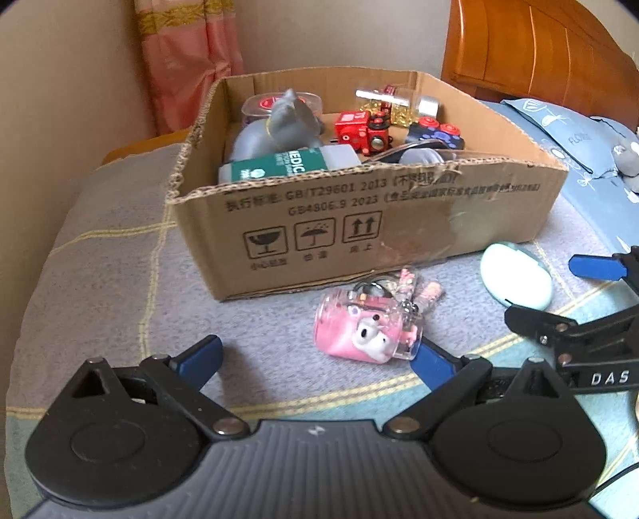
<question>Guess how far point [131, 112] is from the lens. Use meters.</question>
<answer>roughly 0.479 m</answer>
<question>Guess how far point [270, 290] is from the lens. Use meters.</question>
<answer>roughly 0.170 m</answer>
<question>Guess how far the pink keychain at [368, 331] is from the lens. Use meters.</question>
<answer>roughly 0.134 m</answer>
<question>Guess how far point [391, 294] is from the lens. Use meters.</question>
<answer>roughly 0.172 m</answer>
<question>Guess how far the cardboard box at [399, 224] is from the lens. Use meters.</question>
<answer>roughly 0.152 m</answer>
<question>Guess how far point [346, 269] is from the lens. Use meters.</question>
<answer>roughly 0.171 m</answer>
